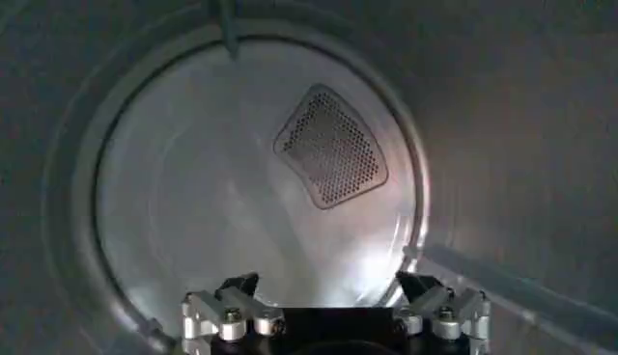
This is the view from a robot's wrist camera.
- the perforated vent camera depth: 605 millimeters.
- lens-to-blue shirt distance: Not found.
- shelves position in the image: Not visible.
